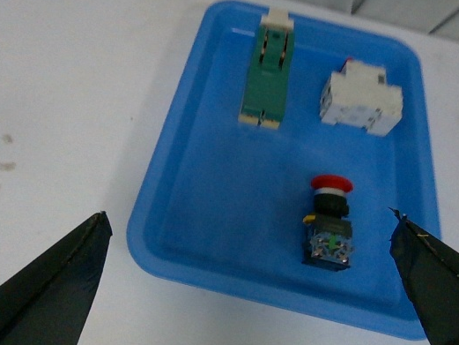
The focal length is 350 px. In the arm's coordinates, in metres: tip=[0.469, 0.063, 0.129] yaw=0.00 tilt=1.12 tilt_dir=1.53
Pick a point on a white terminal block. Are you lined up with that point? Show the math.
White terminal block: at (361, 97)
Spot straight below the gripper: (197, 319)
Error right in the image: about 0.156 m
Error up in the image: about 0.200 m
Image right, in the arm's axes = (cos(yaw), sin(yaw)) = (cos(0.00), sin(0.00)) = (1.000, 0.000)
Image up, in the arm's axes = (-sin(yaw), cos(yaw)) = (0.000, 1.000)
Move = error right * image right + error up * image up = 0.156 * (1.000, 0.000) + 0.200 * (0.000, 1.000) = (0.156, 0.200) m
Goal = tip + move = (0.469, 0.063) + (0.156, 0.200) = (0.625, 0.263) m
Length of the move = sqrt(0.156^2 + 0.200^2) = 0.254 m
Lined up (within 0.02 m)? 0.254 >= 0.02, so no
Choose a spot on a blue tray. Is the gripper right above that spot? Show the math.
Blue tray: at (198, 216)
Spot straight below the gripper: (197, 319)
Error right in the image: about -0.002 m
Error up in the image: about 0.083 m
Image right, in the arm's axes = (cos(yaw), sin(yaw)) = (cos(0.00), sin(0.00)) = (1.000, 0.000)
Image up, in the arm's axes = (-sin(yaw), cos(yaw)) = (0.000, 1.000)
Move = error right * image right + error up * image up = -0.002 * (1.000, 0.000) + 0.083 * (0.000, 1.000) = (-0.002, 0.083) m
Goal = tip + move = (0.469, 0.063) + (-0.002, 0.083) = (0.467, 0.146) m
Length of the move = sqrt((-0.002)^2 + 0.083^2) = 0.083 m
Lined up (within 0.02 m)? 0.083 >= 0.02, so no
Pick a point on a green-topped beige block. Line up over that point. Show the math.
Green-topped beige block: at (270, 70)
Spot straight below the gripper: (197, 319)
Error right in the image: about 0.064 m
Error up in the image: about 0.232 m
Image right, in the arm's axes = (cos(yaw), sin(yaw)) = (cos(0.00), sin(0.00)) = (1.000, 0.000)
Image up, in the arm's axes = (-sin(yaw), cos(yaw)) = (0.000, 1.000)
Move = error right * image right + error up * image up = 0.064 * (1.000, 0.000) + 0.232 * (0.000, 1.000) = (0.064, 0.232) m
Goal = tip + move = (0.469, 0.063) + (0.064, 0.232) = (0.533, 0.295) m
Length of the move = sqrt(0.064^2 + 0.232^2) = 0.241 m
Lined up before moving (within 0.02 m)? 0.241 >= 0.02, so no
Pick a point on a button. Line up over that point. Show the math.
Button: at (329, 221)
Spot straight below the gripper: (197, 319)
Error right in the image: about 0.104 m
Error up in the image: about 0.070 m
Image right, in the arm's axes = (cos(yaw), sin(yaw)) = (cos(0.00), sin(0.00)) = (1.000, 0.000)
Image up, in the arm's axes = (-sin(yaw), cos(yaw)) = (0.000, 1.000)
Move = error right * image right + error up * image up = 0.104 * (1.000, 0.000) + 0.070 * (0.000, 1.000) = (0.104, 0.070) m
Goal = tip + move = (0.469, 0.063) + (0.104, 0.070) = (0.573, 0.133) m
Length of the move = sqrt(0.104^2 + 0.070^2) = 0.125 m
Lined up before moving (within 0.02 m)? 0.125 >= 0.02, so no
